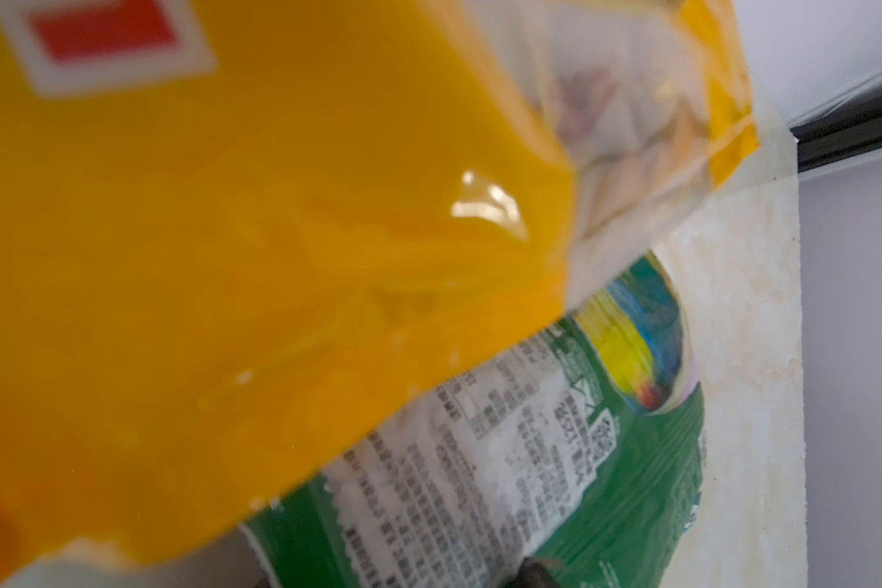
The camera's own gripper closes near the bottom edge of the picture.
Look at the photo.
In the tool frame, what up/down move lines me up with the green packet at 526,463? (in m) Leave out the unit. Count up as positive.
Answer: 0.024
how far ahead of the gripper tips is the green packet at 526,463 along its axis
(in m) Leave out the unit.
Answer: 0.010
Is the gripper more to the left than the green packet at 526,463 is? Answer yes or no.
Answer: yes
